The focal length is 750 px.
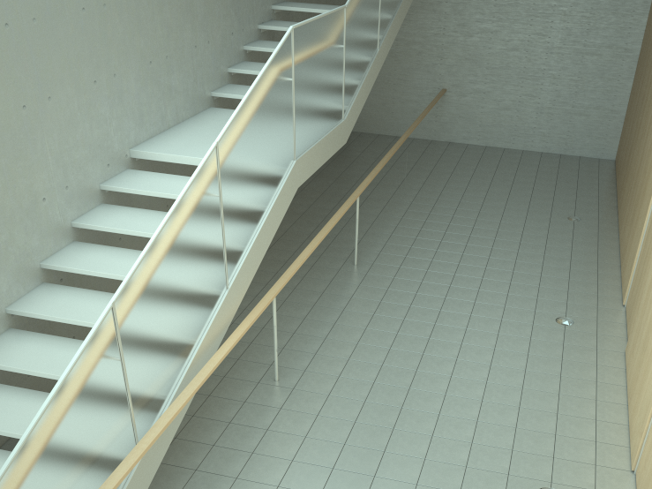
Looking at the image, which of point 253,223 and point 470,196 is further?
point 470,196

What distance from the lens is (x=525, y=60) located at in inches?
524

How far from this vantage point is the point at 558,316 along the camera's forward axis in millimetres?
7848

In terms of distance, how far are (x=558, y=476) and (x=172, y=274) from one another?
3.14m

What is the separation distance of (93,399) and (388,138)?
1084cm

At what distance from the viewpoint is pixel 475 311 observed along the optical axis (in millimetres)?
7932

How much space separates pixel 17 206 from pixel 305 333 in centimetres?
281

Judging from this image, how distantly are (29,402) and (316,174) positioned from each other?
7616mm

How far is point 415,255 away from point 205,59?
10.2ft

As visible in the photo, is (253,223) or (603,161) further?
(603,161)

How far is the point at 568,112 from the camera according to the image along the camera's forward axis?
13353mm

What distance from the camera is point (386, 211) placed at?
10709 mm

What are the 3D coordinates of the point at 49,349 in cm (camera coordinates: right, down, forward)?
(-197, 75, 544)

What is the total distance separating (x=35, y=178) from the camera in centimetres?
599

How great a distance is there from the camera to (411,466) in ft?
17.9

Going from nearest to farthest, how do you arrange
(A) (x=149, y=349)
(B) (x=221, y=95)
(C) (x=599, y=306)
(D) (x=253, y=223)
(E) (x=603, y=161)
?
(A) (x=149, y=349)
(D) (x=253, y=223)
(C) (x=599, y=306)
(B) (x=221, y=95)
(E) (x=603, y=161)

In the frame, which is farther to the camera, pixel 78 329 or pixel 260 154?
pixel 78 329

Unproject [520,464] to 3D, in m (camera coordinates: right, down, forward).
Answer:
(1.50, 1.65, 5.49)

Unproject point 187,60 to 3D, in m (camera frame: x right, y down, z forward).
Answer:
(-1.35, -1.74, 8.23)

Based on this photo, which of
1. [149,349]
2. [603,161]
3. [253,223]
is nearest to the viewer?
[149,349]

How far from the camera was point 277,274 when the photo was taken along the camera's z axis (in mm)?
8710

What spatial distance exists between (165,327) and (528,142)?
1028cm

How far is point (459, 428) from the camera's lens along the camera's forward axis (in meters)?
5.93
